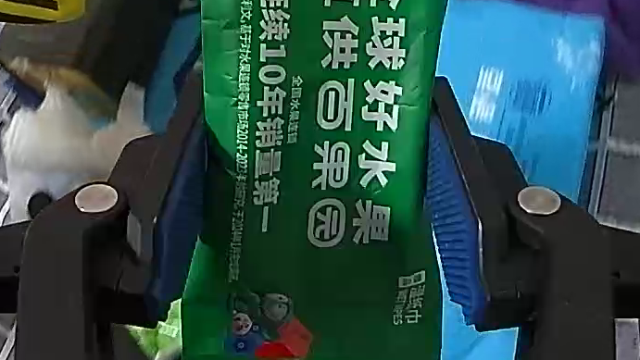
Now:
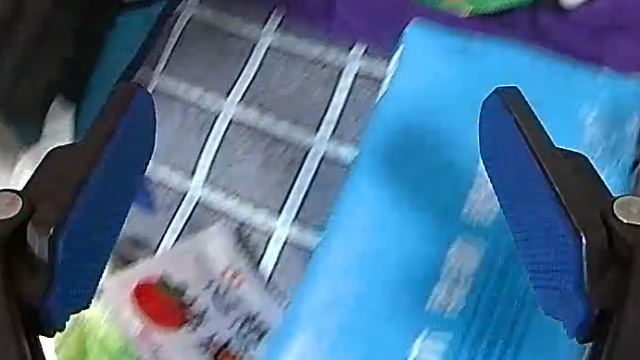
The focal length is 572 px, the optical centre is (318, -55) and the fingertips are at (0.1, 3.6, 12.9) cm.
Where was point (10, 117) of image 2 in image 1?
[88, 110]
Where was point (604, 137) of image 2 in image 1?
[575, 80]
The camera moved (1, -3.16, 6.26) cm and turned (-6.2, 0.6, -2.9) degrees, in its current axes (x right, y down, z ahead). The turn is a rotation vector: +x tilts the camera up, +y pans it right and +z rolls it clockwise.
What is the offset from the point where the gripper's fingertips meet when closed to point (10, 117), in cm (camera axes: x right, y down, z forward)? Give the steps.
Match in image 1: (88, 110)
Lens distortion: too large to triangulate
Estimated depth ≈ 21.5 cm
Right of the camera ≈ -13.4 cm
Down from the camera ≈ 7.5 cm
From the fingertips = (right, down, depth) - fingertips = (-13.4, 7.5, 21.5) - (0.1, 3.6, 12.9) = (-13.5, 3.9, 8.6) cm
Is that point where the fingertips would close? no
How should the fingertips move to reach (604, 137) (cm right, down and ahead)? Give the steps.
Match in image 1: (575, 80)
Lens distortion: too large to triangulate
Estimated depth ≈ 15.1 cm
Right of the camera ≈ 8.7 cm
Down from the camera ≈ 5.8 cm
From the fingertips = (right, down, depth) - fingertips = (8.7, 5.8, 15.1) - (0.1, 3.6, 12.9) = (8.6, 2.2, 2.2) cm
Is that point where the fingertips would close? no
